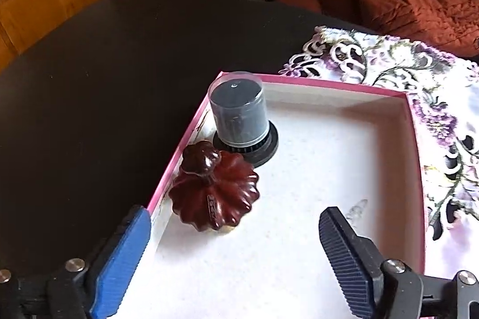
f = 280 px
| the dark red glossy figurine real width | 2.3 in |
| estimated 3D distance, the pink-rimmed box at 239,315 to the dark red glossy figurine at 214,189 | 3.5 in |
